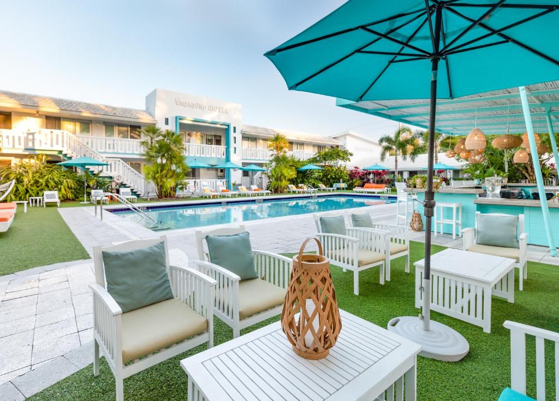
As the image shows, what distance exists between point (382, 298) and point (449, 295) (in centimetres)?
77

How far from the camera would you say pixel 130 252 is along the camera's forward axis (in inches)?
88.4

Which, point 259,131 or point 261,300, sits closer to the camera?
point 261,300

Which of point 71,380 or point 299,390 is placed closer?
point 299,390

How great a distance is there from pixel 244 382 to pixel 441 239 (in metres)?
6.69

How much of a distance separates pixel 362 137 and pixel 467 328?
34549mm

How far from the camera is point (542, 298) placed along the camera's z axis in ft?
11.5

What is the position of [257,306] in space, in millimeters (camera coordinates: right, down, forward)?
(-184, 882, 2383)

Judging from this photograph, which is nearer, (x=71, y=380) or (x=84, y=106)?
(x=71, y=380)

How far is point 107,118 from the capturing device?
55.3ft

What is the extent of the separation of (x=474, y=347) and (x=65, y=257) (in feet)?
19.8

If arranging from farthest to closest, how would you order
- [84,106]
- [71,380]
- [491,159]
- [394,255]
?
[84,106] > [491,159] > [394,255] > [71,380]

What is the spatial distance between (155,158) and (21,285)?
1289 centimetres

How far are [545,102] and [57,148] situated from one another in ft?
62.7

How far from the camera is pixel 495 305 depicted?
11.0 feet

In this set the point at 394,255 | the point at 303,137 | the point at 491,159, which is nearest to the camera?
the point at 394,255

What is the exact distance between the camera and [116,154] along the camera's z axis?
16.8m

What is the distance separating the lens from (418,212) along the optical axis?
25.2 ft

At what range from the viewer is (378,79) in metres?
3.44

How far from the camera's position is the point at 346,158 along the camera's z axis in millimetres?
26672

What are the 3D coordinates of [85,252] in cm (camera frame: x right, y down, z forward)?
(-359, 97, 532)

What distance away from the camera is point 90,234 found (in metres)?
6.86

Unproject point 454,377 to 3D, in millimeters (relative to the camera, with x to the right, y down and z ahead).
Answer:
(1311, 1323, 2148)
